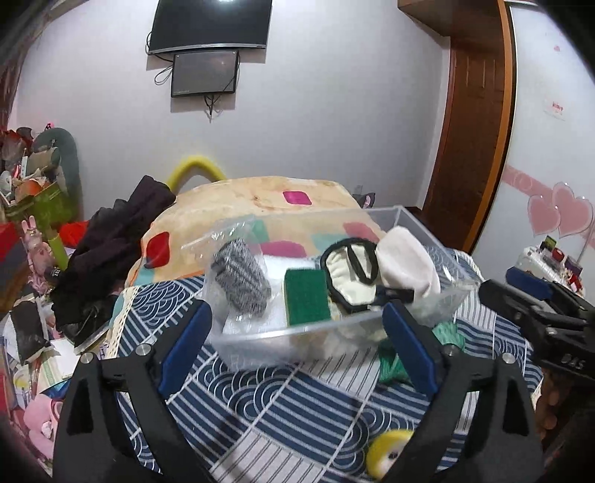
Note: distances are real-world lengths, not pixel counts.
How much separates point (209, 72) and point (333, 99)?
853 mm

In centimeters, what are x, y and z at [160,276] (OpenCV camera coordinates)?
(-31.5, 8.4, 45.2)

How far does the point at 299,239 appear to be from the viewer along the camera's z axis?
289 mm

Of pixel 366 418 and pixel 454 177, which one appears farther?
pixel 454 177

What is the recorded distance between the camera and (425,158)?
194.6 cm

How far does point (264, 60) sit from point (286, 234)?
139.6 centimetres

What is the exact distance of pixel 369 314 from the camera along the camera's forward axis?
0.162 metres

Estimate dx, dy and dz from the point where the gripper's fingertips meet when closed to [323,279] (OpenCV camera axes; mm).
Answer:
(23, 0, 73)

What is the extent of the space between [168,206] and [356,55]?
159.8 cm

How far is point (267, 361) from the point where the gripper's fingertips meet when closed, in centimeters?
8.9

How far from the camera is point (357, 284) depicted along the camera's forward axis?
244mm

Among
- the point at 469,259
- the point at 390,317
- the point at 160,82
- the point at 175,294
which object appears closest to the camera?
the point at 390,317

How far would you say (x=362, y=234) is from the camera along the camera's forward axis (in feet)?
1.018

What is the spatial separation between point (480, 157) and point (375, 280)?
197.6 centimetres

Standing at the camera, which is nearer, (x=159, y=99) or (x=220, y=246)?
(x=220, y=246)

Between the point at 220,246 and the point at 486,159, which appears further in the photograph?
the point at 486,159

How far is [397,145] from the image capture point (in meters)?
1.758

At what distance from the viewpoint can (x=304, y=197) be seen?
78.5 centimetres

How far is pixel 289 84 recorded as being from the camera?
123.6 cm

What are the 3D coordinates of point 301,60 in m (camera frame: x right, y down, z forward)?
(0.020, -1.181, 1.159)

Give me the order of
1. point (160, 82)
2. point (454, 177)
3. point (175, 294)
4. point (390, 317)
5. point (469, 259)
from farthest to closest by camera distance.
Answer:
point (454, 177) > point (160, 82) > point (469, 259) > point (175, 294) > point (390, 317)

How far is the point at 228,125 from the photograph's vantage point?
1266 mm

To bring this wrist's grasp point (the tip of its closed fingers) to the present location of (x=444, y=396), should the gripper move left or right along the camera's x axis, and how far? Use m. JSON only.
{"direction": "right", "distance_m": 0.043}

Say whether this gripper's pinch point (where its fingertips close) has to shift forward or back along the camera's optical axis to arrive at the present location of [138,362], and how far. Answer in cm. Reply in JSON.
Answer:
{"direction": "back", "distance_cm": 7.4}

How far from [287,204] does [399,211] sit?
0.461 meters

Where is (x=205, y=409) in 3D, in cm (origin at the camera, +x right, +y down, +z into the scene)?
(-8.3, 15.1, 15.0)

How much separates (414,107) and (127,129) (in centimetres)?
224.3
